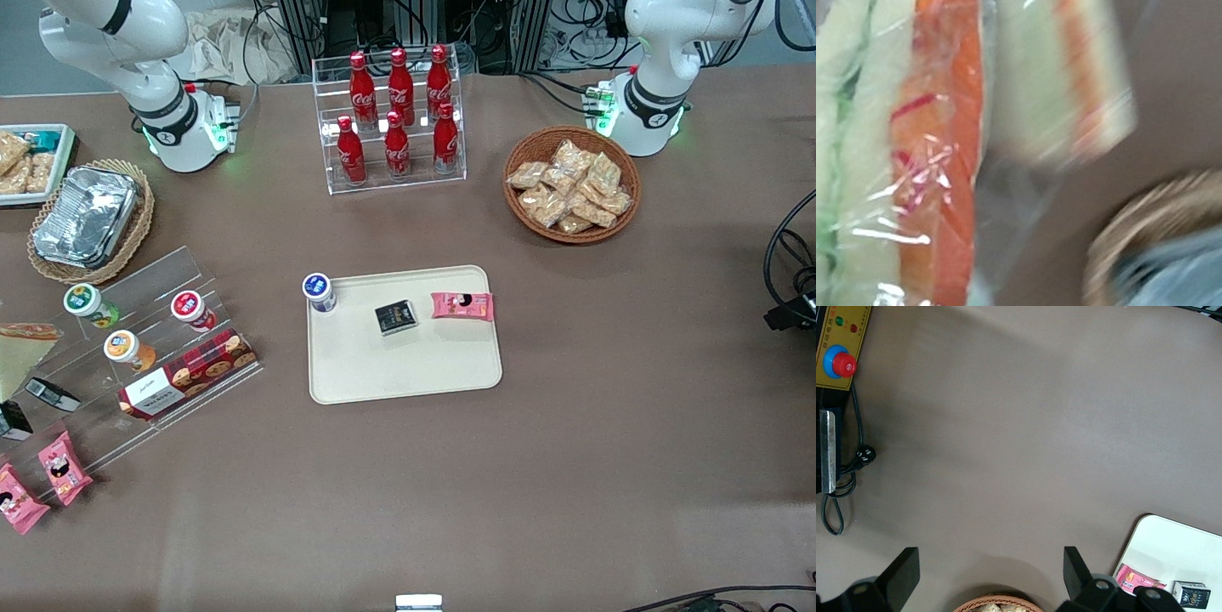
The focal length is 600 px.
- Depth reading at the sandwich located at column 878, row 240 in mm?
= 134
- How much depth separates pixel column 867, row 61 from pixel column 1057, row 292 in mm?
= 462
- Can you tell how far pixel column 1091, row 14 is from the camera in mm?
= 318
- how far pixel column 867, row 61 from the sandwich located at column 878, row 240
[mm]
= 51
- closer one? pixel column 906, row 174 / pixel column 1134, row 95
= pixel column 906, row 174
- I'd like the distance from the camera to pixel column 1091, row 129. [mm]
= 294
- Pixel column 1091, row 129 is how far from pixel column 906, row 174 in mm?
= 165
